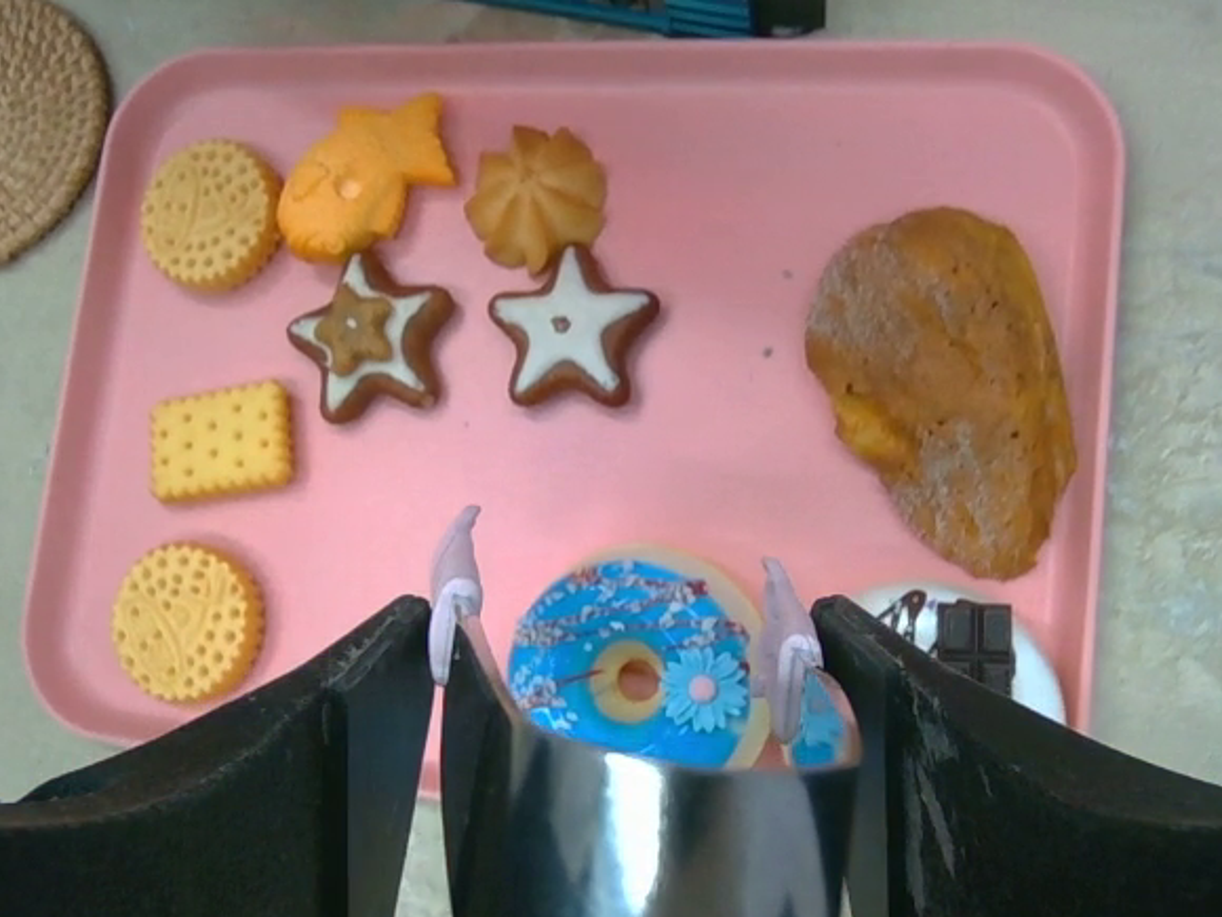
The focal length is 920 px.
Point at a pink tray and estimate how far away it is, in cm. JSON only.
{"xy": [767, 142], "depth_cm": 26.2}
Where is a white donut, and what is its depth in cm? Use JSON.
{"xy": [1033, 675], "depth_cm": 20.6}
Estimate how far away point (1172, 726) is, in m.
0.228
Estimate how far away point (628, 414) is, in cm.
26.0
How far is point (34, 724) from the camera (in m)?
0.290
